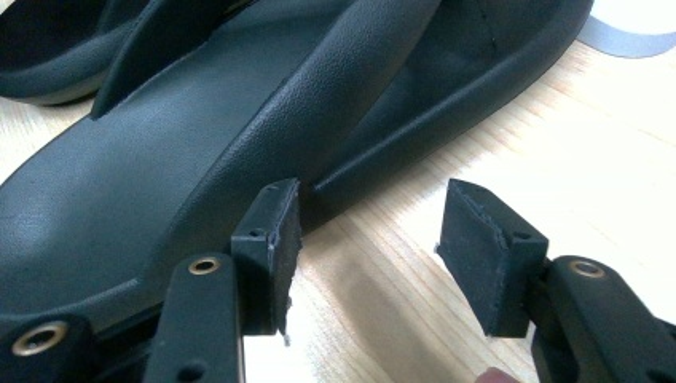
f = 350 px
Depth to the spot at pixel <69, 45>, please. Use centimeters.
It's roughly 17.0 centimeters from the lens.
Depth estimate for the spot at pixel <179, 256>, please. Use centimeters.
9.7 centimeters, roughly.
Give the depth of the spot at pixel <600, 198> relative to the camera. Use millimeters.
Maybe 125 millimeters.
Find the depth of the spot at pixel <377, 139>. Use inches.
Roughly 4.7 inches from the viewpoint.
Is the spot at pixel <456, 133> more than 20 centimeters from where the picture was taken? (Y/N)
N
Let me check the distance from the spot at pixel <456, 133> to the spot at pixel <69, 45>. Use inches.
~7.4 inches
